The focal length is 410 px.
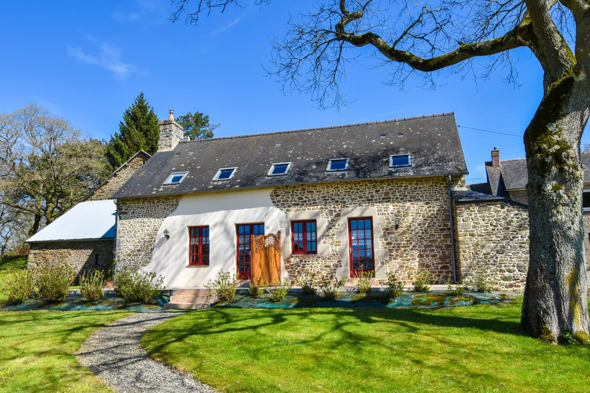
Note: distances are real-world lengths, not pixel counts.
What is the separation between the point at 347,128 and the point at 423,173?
4626 millimetres

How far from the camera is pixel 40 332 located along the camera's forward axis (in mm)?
7489

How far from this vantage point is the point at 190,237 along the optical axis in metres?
13.6

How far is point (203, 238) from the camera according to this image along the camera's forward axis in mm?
13567

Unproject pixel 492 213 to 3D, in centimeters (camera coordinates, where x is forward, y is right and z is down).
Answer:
(1105, 528, 45)

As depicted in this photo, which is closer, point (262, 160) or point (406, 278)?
point (406, 278)

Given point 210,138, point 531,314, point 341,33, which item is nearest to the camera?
point 531,314

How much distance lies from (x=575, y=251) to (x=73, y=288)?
14.8m

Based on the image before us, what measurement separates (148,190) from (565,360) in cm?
1262

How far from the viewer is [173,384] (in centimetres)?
471

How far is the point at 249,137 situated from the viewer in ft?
54.7

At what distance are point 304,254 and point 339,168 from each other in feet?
9.56

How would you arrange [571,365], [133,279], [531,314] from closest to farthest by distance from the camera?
[571,365] → [531,314] → [133,279]

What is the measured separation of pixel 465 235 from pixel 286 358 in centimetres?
755

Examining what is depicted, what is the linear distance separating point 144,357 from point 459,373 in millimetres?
4229

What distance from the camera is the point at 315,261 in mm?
12390

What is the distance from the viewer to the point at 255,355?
5.57 metres

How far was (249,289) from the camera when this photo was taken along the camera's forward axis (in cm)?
1051

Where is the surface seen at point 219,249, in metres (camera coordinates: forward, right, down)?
(13.16, -2.45, 1.71)

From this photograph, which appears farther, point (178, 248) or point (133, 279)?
point (178, 248)

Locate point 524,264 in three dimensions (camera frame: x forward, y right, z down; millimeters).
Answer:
(10627, 5910, 1743)

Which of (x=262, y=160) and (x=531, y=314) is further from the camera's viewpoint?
(x=262, y=160)

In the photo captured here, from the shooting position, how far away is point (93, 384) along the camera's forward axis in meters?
4.75
